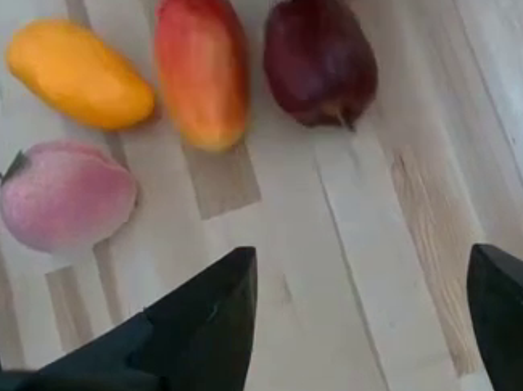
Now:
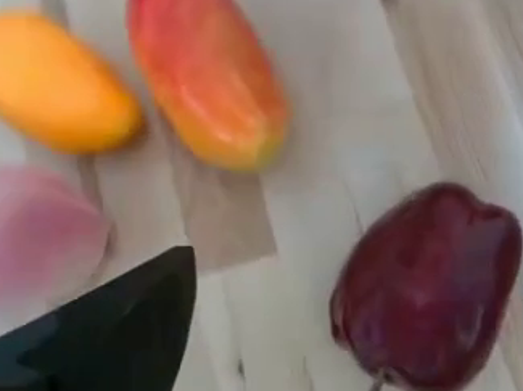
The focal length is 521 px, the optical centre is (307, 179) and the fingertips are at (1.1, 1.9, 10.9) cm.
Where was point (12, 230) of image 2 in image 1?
[74, 191]
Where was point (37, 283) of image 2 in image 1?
[92, 228]
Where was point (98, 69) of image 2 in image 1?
[122, 66]
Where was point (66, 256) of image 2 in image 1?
[110, 209]
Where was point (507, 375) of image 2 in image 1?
[420, 271]
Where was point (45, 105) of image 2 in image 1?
[82, 95]
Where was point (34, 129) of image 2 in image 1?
[73, 112]
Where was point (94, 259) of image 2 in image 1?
[127, 210]
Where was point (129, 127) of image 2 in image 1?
[147, 111]
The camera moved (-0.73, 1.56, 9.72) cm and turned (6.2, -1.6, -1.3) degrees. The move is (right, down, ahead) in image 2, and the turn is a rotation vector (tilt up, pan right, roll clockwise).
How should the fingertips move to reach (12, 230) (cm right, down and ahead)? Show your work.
Match in image 1: (74, 191)
Lens distortion: small
With the camera's turn undone = (74, 191) rotated by (-6.2, 1.6, 1.3) degrees = (89, 242)
Disparity in x = 89 - 12 = 77 px
Pixels from centre = 89 - 307 = -218 px
Depth = (focal length × move right - pixels from centre × move ahead) / disparity = (521 × (-0.73) - (-218) × 9.72) / 77 = (-380.33 - (-2118.96)) / 77 = 1738.63 / 77 = 22.6 cm
Right of the camera ≈ -13.0 cm
Down from the camera ≈ 2.3 cm
Offset = (right, down, depth) - fingertips = (-13.0, 2.3, 22.6) - (1.1, 1.9, 10.9) = (-14.1, 0.4, 11.7) cm
Between the fingers? no
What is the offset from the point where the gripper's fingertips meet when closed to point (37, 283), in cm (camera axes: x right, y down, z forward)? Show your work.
Match in image 1: (92, 228)
Lens distortion: small
With the camera's turn undone = (92, 228) rotated by (-6.2, 1.6, 1.3) degrees = (104, 280)
Disparity in x = 104 - 37 = 67 px
Pixels from centre = 104 - 307 = -203 px
Depth = (focal length × move right - pixels from centre × move ahead) / disparity = (521 × (-0.73) - (-203) × 9.72) / 67 = (-380.33 - (-1973.16)) / 67 = 1592.83 / 67 = 23.8 cm
Right of the camera = (x - centre x) × depth / focal length = (37 - 307) × 23.8 / 521 = -12.3 cm
Down from the camera = (y - centre y) × depth / focal length = (283 - 179) × 23.8 / 521 = 4.8 cm
Offset = (right, down, depth) - fingertips = (-12.3, 4.8, 23.8) - (1.1, 1.9, 10.9) = (-13.4, 2.9, 12.9) cm
Between the fingers? no
